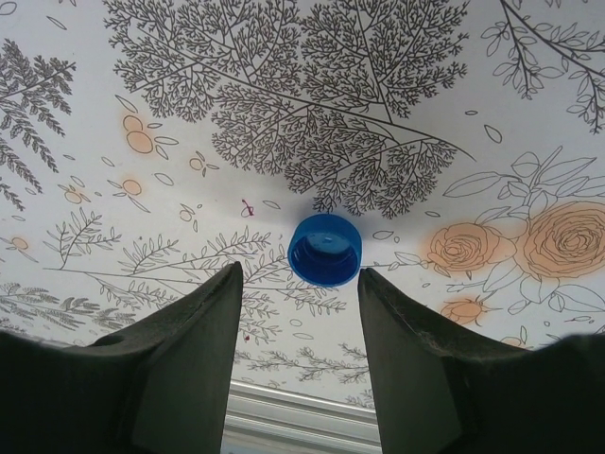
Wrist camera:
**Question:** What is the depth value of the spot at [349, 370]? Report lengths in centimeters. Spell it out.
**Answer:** Twenty-two centimetres.

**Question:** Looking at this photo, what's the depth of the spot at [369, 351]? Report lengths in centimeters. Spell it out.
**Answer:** Twelve centimetres.

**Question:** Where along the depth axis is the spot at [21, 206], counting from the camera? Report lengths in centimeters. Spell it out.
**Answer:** Eighteen centimetres.

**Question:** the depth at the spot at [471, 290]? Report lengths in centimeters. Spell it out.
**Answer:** Seventeen centimetres.

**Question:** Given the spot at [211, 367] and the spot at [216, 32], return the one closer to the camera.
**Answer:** The spot at [211, 367].

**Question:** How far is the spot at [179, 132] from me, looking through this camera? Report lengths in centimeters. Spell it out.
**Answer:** Fifteen centimetres.

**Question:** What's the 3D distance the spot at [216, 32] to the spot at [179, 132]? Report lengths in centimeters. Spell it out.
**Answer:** Four centimetres.

